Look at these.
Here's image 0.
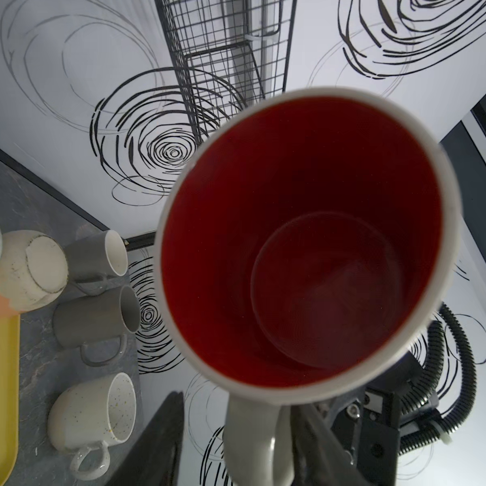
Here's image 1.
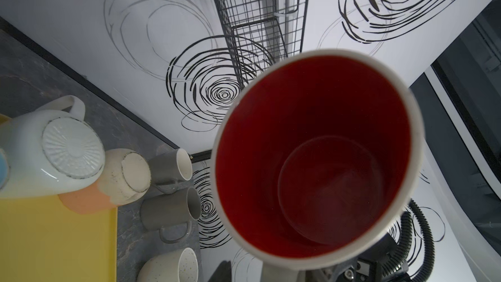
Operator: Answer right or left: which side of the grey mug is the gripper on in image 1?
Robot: Right.
